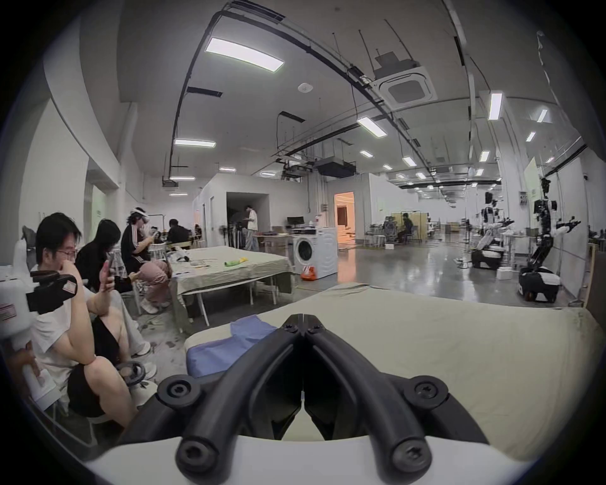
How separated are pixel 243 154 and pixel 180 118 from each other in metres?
4.31

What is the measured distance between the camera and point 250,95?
14.170ft

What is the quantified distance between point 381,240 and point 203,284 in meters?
6.19

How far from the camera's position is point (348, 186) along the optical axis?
766.0 centimetres

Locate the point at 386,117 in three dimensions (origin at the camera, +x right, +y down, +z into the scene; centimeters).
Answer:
(214.4, -321.8, 357.1)

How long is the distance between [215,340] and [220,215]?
6.37m

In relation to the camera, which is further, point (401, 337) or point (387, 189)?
point (387, 189)

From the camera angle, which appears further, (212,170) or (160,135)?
(212,170)

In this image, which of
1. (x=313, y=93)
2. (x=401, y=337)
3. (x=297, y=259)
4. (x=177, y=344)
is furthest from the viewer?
(x=313, y=93)

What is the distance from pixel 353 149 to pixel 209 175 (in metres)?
7.99

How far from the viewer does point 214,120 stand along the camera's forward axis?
17.261 feet

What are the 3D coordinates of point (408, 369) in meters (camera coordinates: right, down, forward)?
(0.320, 0.384, 0.392)

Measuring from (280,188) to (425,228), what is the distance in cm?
637.8

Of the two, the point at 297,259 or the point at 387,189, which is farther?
the point at 387,189

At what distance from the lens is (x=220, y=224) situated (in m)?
6.16

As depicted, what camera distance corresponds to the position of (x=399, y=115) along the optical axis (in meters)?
5.24

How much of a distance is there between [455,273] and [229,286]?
3.64m

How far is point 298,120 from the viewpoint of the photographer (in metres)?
6.10

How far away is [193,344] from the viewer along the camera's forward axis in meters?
0.53

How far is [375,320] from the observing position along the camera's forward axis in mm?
731

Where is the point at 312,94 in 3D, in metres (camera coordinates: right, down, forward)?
(0.306, -4.806, 4.538)

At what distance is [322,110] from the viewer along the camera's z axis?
214.01 inches

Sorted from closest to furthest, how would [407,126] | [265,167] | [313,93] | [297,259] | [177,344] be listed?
1. [177,344]
2. [297,259]
3. [313,93]
4. [407,126]
5. [265,167]
